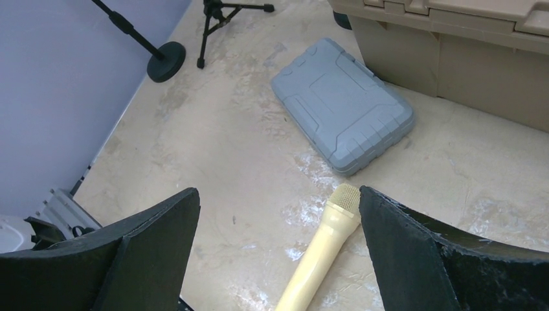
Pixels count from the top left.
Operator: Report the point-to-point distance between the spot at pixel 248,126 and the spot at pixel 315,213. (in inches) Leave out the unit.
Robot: 7.8
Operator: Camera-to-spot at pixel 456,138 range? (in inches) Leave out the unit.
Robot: 13.4
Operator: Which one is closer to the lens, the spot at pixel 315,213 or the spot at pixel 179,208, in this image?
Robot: spot at pixel 179,208
